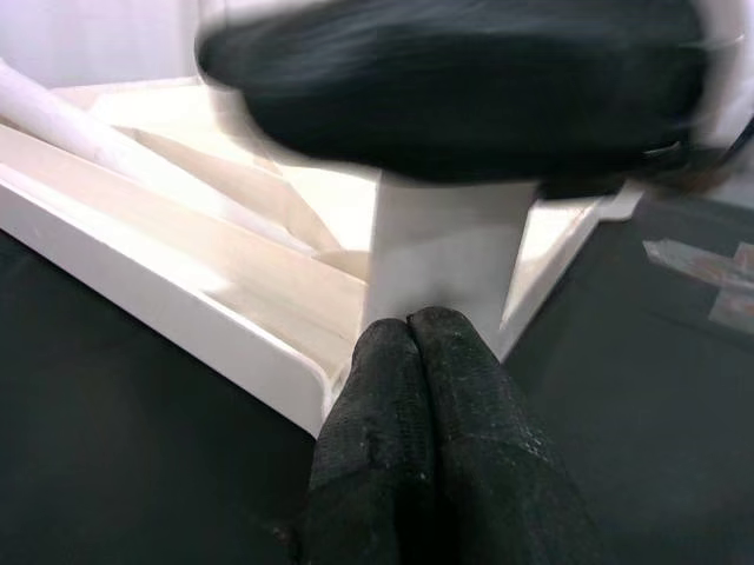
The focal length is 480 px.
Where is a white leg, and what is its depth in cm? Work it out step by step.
Pixel: (445, 244)
Opposite edges: (374, 240), (514, 267)
Size in the image = √((514 − 374)² + (267 − 240)²) = 143 px
Real size ≈ 3.4 cm
Depth = focal length × real size ÷ size in the image = 480 × 3.4 ÷ 143 = 11.4 cm
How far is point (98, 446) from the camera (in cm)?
16.8
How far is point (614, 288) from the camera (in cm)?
30.4
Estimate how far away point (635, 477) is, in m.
0.181
